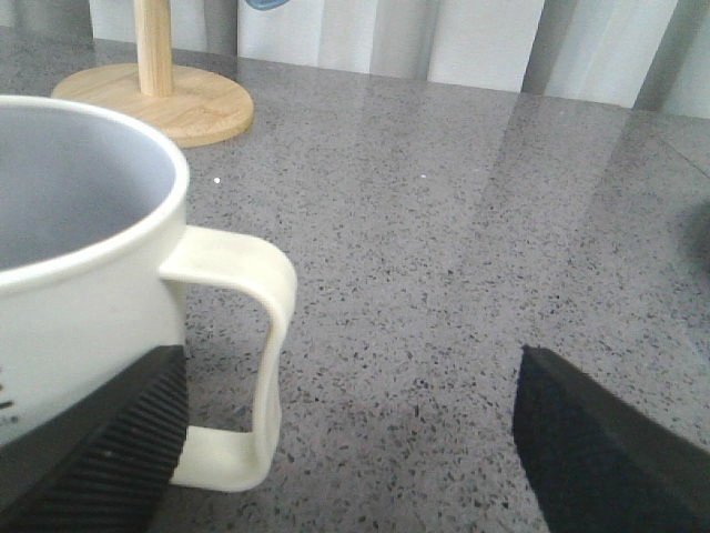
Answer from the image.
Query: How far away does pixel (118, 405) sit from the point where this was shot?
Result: Looks like 8.6 centimeters.
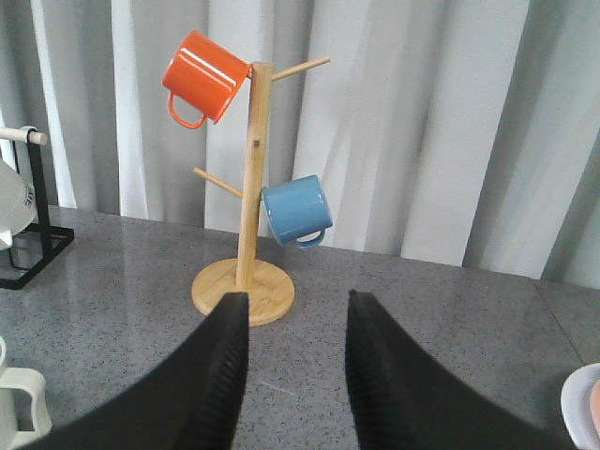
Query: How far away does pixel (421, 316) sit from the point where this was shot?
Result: Looks like 60.4 centimeters.
